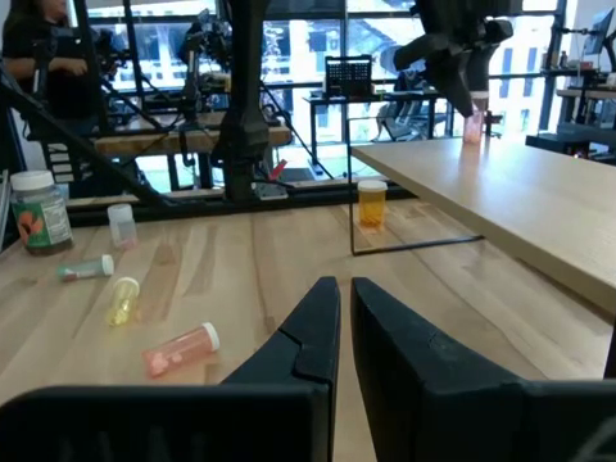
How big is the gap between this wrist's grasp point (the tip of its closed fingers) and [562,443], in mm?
75

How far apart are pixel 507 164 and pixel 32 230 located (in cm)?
60.7

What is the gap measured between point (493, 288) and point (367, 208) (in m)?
0.239

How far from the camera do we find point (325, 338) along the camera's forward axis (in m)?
0.071

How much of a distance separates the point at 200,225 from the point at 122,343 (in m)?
0.317

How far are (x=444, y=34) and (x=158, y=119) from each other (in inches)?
68.81

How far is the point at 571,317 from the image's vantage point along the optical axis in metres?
0.402

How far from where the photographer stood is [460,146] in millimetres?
489

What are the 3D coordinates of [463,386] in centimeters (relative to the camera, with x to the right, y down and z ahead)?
(2.1, 2.1, 5.6)

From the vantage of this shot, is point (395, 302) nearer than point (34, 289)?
Yes

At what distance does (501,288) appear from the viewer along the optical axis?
46.3 centimetres

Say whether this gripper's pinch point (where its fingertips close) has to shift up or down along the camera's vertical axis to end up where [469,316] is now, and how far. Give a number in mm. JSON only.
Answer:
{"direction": "down", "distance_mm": 68}

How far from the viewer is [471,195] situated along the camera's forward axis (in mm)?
307

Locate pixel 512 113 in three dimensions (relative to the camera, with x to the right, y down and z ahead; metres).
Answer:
(2.120, -1.216, 4.237)

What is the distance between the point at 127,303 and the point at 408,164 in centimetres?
32.8

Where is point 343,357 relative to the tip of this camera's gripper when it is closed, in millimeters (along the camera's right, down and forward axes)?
(19, 93, 255)

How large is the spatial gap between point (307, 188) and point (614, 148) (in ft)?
11.739

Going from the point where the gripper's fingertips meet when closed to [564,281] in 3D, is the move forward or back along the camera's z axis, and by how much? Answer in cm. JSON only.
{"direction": "forward", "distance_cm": 9.3}

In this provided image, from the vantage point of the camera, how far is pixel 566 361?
0.344m

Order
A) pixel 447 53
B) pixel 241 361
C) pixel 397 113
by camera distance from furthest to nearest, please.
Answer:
1. pixel 397 113
2. pixel 447 53
3. pixel 241 361

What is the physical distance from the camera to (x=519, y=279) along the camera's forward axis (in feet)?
1.575

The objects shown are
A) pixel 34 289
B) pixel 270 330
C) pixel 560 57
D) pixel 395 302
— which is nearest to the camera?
pixel 395 302

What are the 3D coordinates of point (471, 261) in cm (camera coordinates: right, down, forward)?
(20.9, 3.8, 52.8)

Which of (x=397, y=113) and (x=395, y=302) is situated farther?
(x=397, y=113)

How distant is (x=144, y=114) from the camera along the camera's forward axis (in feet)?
5.831

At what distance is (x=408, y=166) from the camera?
0.406 meters
